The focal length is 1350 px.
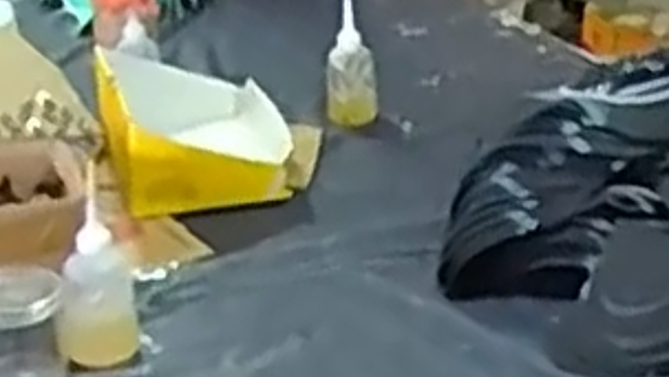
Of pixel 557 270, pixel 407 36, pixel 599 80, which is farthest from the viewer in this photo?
pixel 407 36

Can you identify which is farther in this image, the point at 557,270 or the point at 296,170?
the point at 296,170

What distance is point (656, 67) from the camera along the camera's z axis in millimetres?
1386

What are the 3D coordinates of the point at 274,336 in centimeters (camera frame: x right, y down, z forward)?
(-5.6, 14.0, 128.5)

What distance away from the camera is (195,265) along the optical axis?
137.2 cm

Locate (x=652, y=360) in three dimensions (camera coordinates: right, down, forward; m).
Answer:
(0.282, 0.153, 1.182)

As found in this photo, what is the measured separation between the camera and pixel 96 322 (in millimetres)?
1204

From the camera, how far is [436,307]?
132.2 cm

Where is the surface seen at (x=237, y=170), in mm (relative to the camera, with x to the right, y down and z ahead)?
(-105, -19, 1481)

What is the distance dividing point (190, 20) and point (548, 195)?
0.98 m

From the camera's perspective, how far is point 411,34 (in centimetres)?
210.9

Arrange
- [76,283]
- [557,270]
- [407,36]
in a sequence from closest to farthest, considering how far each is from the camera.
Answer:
[76,283], [557,270], [407,36]

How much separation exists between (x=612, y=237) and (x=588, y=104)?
16.5 cm

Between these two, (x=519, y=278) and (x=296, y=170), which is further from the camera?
(x=296, y=170)

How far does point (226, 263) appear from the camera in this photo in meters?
1.38

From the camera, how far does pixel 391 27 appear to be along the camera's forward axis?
2.11 m

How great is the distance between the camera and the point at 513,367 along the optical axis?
1222 millimetres

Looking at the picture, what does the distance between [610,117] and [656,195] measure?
10.4cm

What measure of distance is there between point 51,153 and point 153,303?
22.3 cm

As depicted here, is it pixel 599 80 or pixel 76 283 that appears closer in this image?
pixel 76 283

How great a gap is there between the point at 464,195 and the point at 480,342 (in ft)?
0.56

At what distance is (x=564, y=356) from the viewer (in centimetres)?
122.7

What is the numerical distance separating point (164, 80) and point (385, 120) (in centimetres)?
30.6
